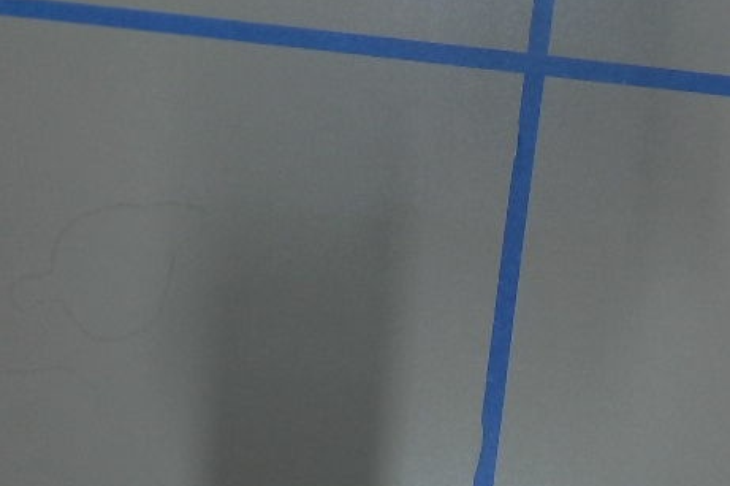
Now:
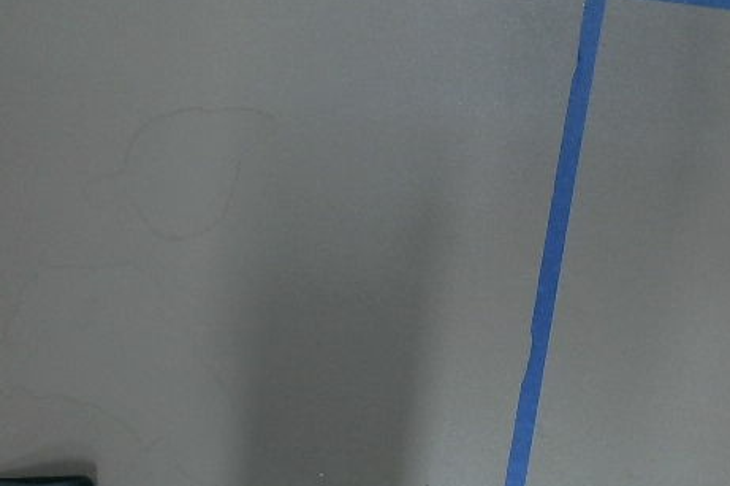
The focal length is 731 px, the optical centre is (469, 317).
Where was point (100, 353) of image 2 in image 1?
[36, 462]
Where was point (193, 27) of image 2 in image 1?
[118, 119]
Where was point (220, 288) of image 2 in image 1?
[159, 390]
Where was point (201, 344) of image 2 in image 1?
[142, 448]
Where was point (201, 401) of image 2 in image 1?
out of view
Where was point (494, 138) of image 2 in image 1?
[436, 226]
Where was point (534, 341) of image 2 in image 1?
[485, 431]
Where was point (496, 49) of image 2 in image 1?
[434, 135]
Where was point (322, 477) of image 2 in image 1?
out of view
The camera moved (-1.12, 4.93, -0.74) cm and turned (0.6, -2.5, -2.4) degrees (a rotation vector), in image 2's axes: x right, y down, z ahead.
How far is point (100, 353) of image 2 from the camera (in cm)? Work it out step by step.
Match in image 1: (36, 462)
Lens distortion: small
With the camera's turn undone = (36, 462) rotated by (-0.6, 2.5, 2.4) degrees = (72, 449)
Shift in y = 449 − 353 = 96 px
Pixels from centre = 449 − 317 = 132 px
Depth = (focal length × move down − pixels from centre × move ahead) / shift = (731 × 4.93 − 132 × (-0.74)) / 96 = (3603.83 − (-97.68)) / 96 = 3701.51 / 96 = 38.6 cm
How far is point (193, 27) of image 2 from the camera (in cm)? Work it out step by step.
Match in image 1: (118, 119)
Lens distortion: small
With the camera's turn undone = (118, 119) rotated by (-0.6, 2.5, 2.4) degrees = (166, 117)
Shift in y = 117 − 27 = 90 px
Pixels from centre = 117 − 317 = -200 px
Depth = (focal length × move down − pixels from centre × move ahead) / shift = (731 × 4.93 − (-200) × (-0.74)) / 90 = (3603.83 − 148) / 90 = 3455.83 / 90 = 38.4 cm
